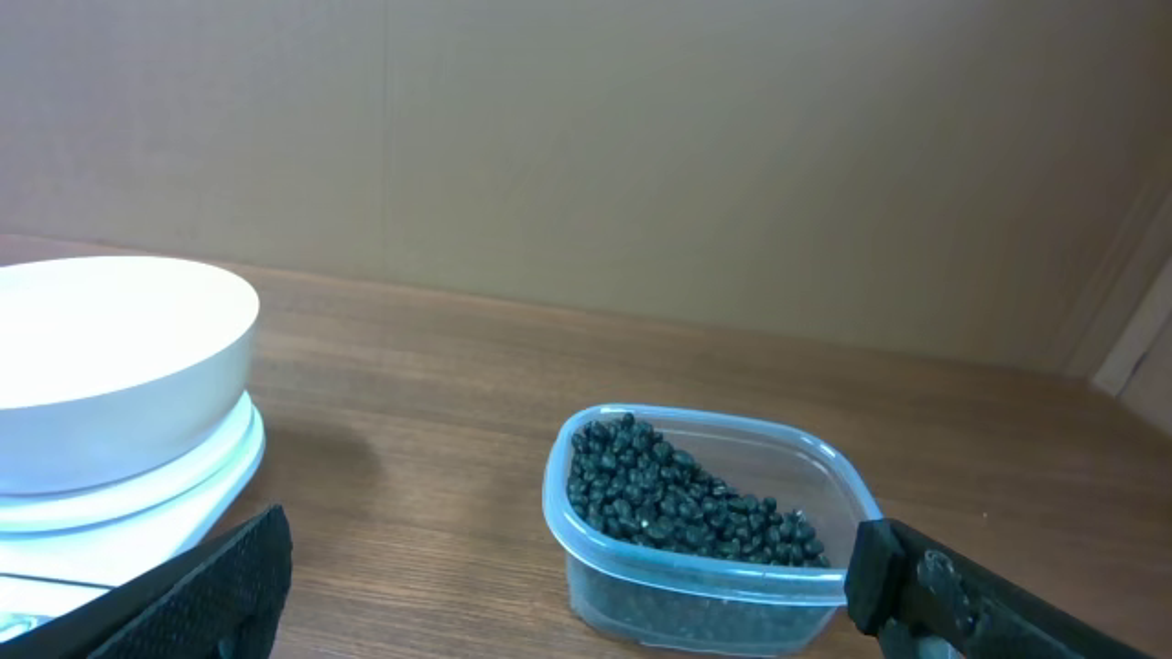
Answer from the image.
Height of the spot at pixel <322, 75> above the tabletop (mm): 199
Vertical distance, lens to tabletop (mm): 261
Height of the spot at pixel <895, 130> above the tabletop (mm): 221
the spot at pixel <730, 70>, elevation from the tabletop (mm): 250
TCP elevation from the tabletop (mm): 188
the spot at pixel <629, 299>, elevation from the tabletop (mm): 17
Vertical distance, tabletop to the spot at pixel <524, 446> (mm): 0
